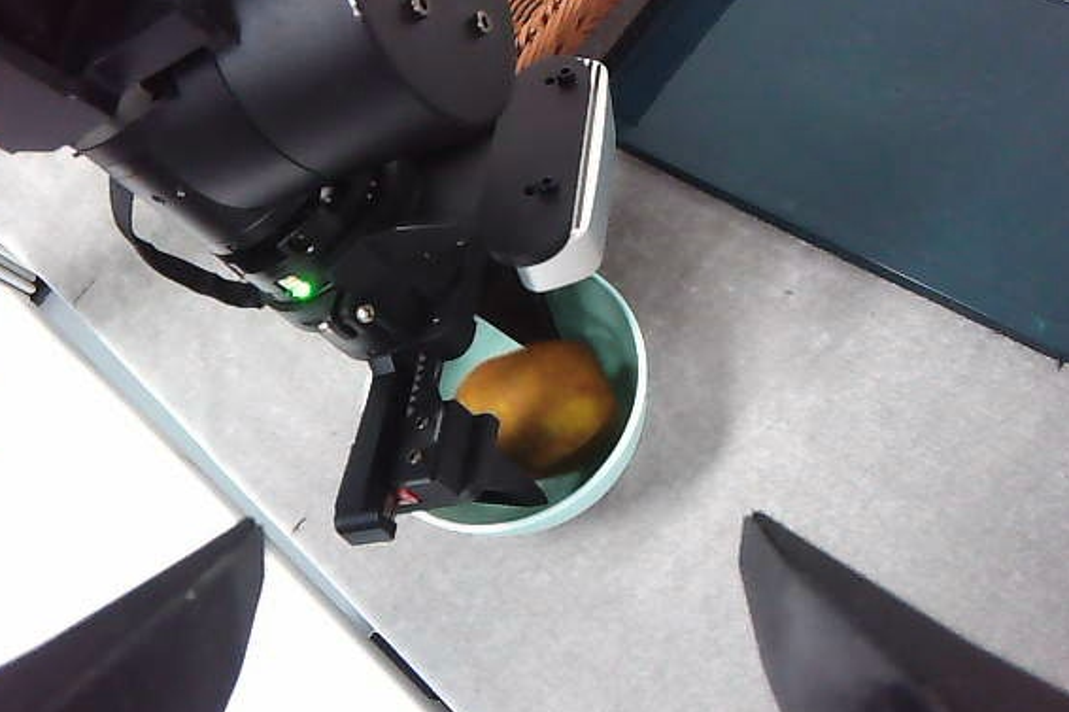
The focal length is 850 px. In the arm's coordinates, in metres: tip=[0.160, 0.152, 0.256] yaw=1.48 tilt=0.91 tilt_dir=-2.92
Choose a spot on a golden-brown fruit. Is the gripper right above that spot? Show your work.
Golden-brown fruit: at (548, 393)
Going straight down, the gripper lands at: (728, 692)
Error right in the image: about -0.047 m
Error up in the image: about 0.102 m
Image right, in the arm's axes = (cos(yaw), sin(yaw)) = (cos(1.48), sin(1.48)) = (0.091, 0.996)
Image up, in the arm's axes = (-sin(yaw), cos(yaw)) = (-0.996, 0.091)
Move = error right * image right + error up * image up = -0.047 * (0.091, 0.996) + 0.102 * (-0.996, 0.091) = (-0.106, -0.038) m
Goal = tip + move = (0.160, 0.152) + (-0.106, -0.038) = (0.054, 0.114) m
Distance to move = sqrt((-0.106)^2 + (-0.038)^2) = 0.113 m
Lined up (within 0.02 m)? 0.113 >= 0.02, so no
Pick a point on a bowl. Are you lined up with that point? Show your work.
Bowl: at (590, 312)
Going straight down, the gripper lands at: (728, 692)
Error right in the image: about -0.033 m
Error up in the image: about 0.141 m
Image right, in the arm's axes = (cos(yaw), sin(yaw)) = (cos(1.48), sin(1.48)) = (0.091, 0.996)
Image up, in the arm's axes = (-sin(yaw), cos(yaw)) = (-0.996, 0.091)
Move = error right * image right + error up * image up = -0.033 * (0.091, 0.996) + 0.141 * (-0.996, 0.091) = (-0.143, -0.020) m
Goal = tip + move = (0.160, 0.152) + (-0.143, -0.020) = (0.017, 0.132) m
Distance to move = sqrt((-0.143)^2 + (-0.020)^2) = 0.144 m
Lined up (within 0.02 m)? 0.144 >= 0.02, so no
